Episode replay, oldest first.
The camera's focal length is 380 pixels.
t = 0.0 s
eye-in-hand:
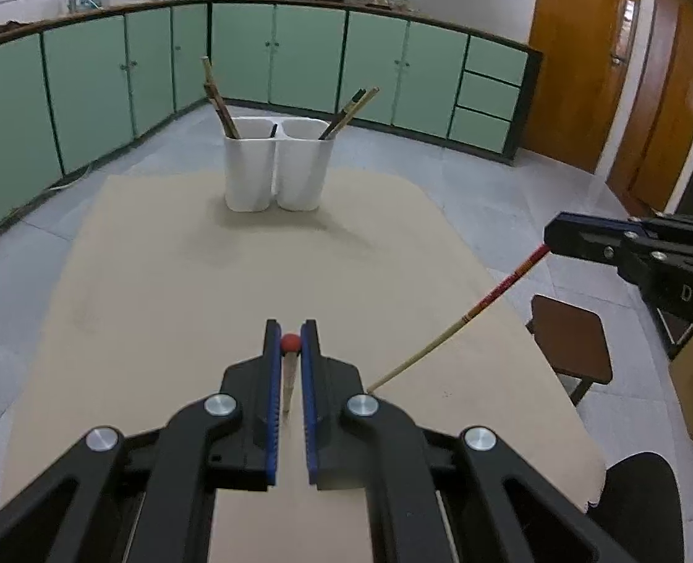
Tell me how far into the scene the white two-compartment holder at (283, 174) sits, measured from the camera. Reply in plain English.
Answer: I'd estimate 0.51 metres.
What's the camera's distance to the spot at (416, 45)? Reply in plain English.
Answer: Depth: 1.88 metres.
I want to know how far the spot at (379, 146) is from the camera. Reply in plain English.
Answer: The spot at (379, 146) sits about 2.10 metres away.
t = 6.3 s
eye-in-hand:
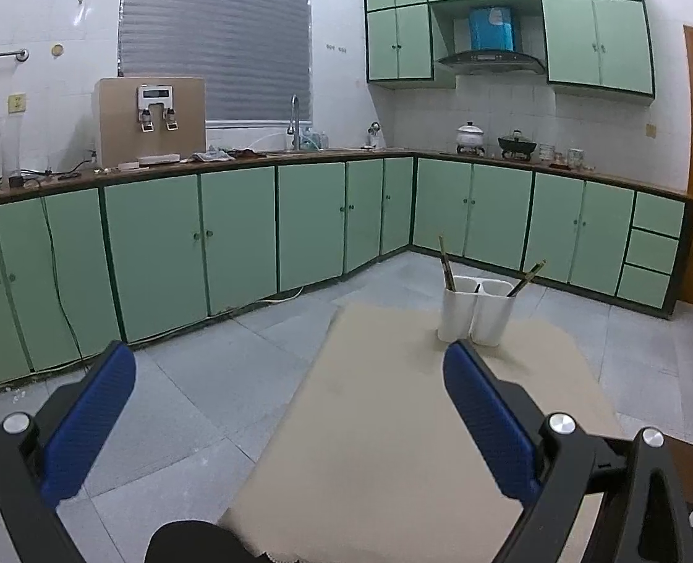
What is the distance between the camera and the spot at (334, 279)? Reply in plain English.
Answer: I'd say 2.41 metres.
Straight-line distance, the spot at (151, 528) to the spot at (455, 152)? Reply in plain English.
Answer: Roughly 3.21 metres.
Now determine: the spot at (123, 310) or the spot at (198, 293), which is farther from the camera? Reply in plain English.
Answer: the spot at (198, 293)
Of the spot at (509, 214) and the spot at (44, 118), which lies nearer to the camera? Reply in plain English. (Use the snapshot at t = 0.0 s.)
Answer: Going with the spot at (44, 118).
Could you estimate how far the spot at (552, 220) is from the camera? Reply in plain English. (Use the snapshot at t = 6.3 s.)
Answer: Around 2.23 metres.
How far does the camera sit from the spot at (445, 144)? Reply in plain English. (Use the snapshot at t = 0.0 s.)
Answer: I'd say 2.26 metres.
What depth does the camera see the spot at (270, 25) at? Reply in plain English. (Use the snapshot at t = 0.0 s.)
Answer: I'd estimate 1.94 metres.
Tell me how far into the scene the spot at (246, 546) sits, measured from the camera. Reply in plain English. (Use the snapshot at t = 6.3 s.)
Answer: 0.35 metres, roughly.
